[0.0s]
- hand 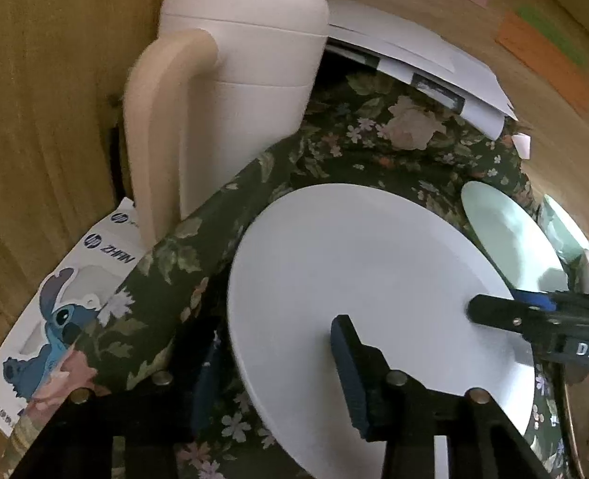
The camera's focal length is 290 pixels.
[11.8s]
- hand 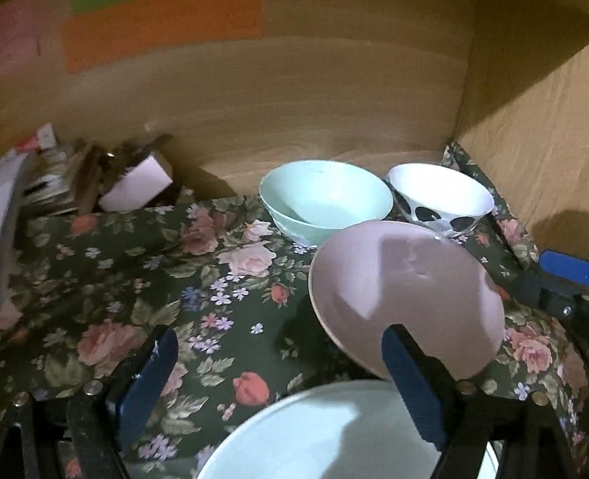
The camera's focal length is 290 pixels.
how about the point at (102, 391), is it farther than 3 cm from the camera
Yes.
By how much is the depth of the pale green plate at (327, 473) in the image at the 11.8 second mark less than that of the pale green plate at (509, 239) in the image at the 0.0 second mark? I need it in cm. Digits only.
12.6
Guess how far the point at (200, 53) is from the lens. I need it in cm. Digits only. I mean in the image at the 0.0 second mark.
7.6
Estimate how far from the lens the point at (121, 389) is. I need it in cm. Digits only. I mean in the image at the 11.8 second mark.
6.3
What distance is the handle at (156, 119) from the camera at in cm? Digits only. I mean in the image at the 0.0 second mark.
7.3
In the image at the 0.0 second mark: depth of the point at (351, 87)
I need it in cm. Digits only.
21.7
